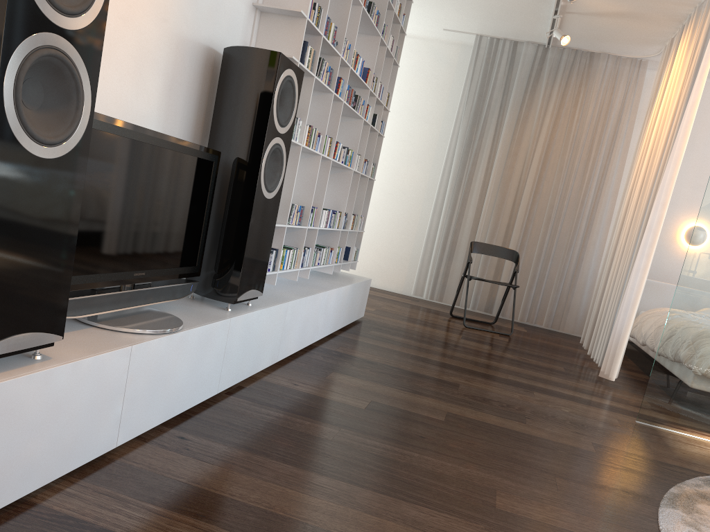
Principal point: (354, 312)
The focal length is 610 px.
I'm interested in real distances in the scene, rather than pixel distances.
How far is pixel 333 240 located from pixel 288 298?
3.66 feet

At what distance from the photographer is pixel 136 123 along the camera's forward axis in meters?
2.07

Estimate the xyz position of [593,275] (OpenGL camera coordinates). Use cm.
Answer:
(241, 37, -620)

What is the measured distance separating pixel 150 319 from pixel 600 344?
3.85 meters

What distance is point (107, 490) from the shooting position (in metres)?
1.57

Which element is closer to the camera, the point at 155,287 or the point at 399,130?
the point at 155,287

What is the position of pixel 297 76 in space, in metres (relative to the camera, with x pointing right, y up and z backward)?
(-0.23, 0.95, -2.46)

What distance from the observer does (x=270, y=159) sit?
250 cm

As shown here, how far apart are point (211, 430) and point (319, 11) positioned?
197cm

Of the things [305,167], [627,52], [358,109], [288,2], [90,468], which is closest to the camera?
[90,468]

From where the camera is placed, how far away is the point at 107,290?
1850 millimetres

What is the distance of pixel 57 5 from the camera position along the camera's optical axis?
1207 millimetres

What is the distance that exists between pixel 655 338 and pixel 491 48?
11.0 ft

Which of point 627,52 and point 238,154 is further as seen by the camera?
point 627,52

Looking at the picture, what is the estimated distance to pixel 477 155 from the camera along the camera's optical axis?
631 centimetres

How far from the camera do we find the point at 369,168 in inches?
175

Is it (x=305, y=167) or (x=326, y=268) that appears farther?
(x=326, y=268)

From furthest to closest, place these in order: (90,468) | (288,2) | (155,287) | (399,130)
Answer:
(399,130) → (288,2) → (155,287) → (90,468)

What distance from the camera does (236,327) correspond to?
2.41 metres

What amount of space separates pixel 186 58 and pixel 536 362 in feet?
10.9

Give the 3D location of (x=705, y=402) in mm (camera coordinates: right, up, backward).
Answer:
(1909, -491, -3339)

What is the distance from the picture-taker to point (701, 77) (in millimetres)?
3921

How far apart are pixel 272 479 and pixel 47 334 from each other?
76cm
